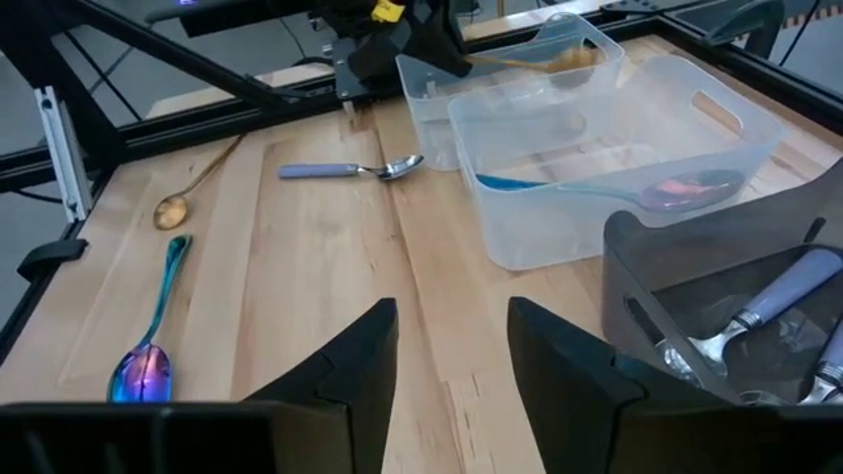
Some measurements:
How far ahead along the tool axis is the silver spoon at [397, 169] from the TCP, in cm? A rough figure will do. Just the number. 32
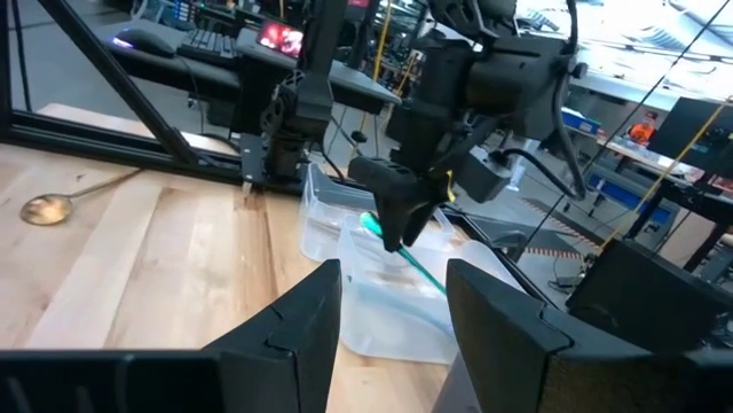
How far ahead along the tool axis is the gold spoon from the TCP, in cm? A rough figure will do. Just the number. 25
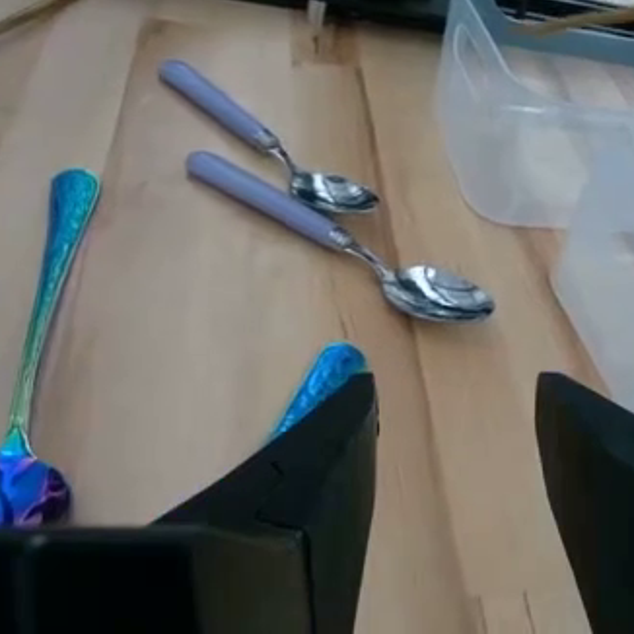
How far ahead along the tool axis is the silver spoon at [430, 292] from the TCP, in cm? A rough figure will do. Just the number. 16
